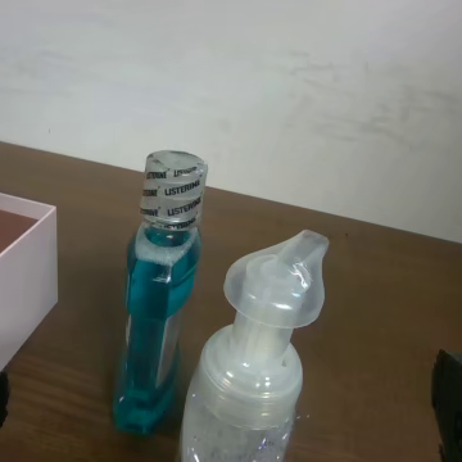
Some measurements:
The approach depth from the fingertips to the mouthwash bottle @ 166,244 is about 12cm.
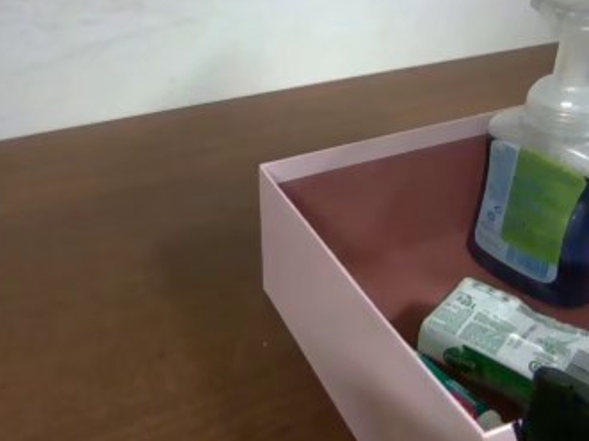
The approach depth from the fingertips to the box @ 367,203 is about 26cm.
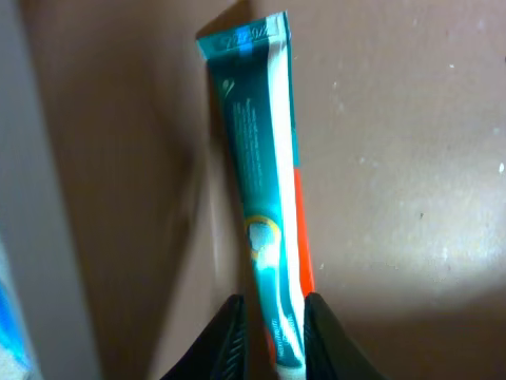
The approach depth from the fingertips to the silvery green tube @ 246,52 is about 1cm.
